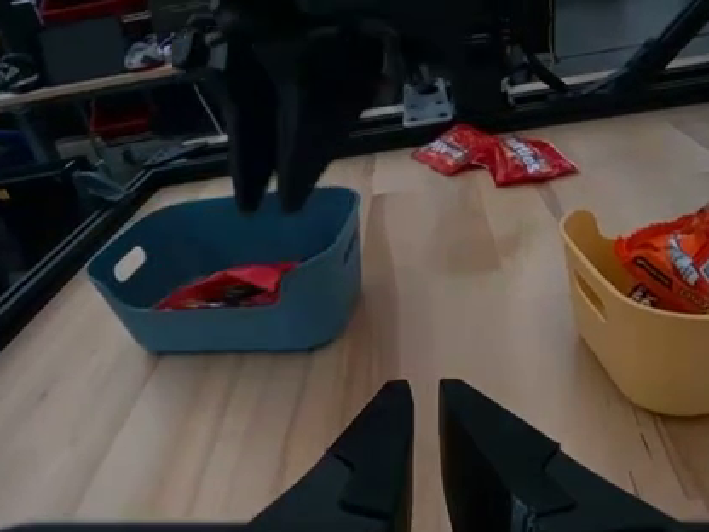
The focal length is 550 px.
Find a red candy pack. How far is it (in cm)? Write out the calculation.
Pixel: (524, 161)
Endpoints: (478, 161), (570, 161)
Apparent size = 570 − 478 = 92 px
Actual size ≈ 7.8 cm
Distance = focal length × actual size ÷ apparent size = 550 × 7.8 ÷ 92 = 46.6 cm
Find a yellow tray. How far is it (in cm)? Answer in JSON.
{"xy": [694, 365], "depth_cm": 20.2}
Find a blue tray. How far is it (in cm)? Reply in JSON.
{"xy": [195, 237], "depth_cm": 38.1}
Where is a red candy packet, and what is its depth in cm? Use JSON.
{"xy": [244, 287], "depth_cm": 31.8}
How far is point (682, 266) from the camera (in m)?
0.216
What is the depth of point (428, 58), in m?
0.247
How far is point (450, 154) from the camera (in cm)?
51.0
